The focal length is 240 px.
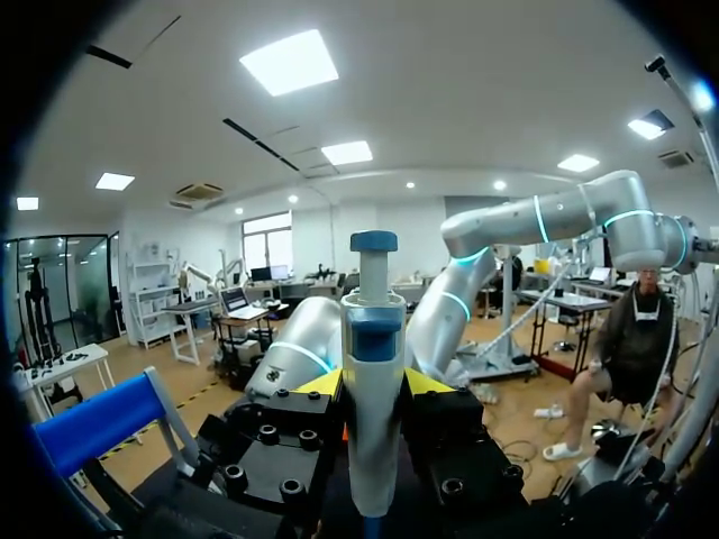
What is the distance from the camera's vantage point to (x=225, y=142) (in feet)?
6.418

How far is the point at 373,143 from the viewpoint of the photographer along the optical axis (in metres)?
2.682

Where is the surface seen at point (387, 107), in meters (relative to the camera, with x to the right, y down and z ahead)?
(0.151, -1.697, 1.875)

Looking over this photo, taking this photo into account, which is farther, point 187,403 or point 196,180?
point 196,180

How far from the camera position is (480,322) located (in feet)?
12.603

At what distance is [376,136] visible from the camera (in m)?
2.516

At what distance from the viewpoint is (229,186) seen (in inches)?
132.65

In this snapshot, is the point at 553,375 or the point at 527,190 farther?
the point at 527,190

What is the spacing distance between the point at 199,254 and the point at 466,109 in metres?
5.669

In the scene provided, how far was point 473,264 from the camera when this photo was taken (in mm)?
487

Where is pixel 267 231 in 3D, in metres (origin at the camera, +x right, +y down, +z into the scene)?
(-2.639, -1.254, 5.599)

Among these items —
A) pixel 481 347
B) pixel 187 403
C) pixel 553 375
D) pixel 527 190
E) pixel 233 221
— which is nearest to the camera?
pixel 187 403

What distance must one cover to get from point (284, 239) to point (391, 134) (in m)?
3.996

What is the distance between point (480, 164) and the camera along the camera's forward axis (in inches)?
131.30

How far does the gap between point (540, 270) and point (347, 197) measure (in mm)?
4275

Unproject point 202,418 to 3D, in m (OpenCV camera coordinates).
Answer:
(-1.403, 1.143, 1.365)

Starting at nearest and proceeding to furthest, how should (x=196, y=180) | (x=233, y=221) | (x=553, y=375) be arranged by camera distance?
(x=553, y=375)
(x=196, y=180)
(x=233, y=221)

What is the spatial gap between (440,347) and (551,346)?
10.005 feet

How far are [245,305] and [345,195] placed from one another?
3.438 m

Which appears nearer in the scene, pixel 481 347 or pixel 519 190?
pixel 481 347

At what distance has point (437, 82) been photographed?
4.734ft

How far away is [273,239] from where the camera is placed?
5619mm

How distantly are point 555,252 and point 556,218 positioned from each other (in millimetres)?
5602
